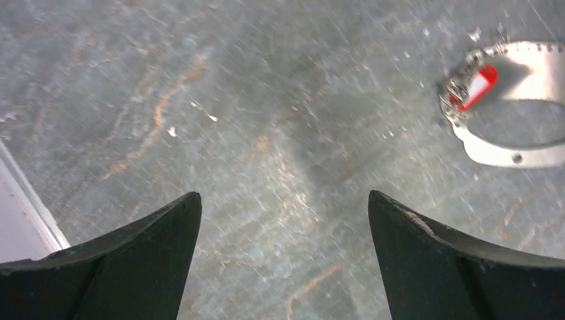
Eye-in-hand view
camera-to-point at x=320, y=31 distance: 10.8in
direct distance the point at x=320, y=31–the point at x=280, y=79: 2.3in
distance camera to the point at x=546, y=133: 11.3in
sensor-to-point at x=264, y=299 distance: 13.8in
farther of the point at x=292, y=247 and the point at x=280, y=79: The point at x=292, y=247
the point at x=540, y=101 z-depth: 11.0in
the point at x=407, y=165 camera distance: 11.9in
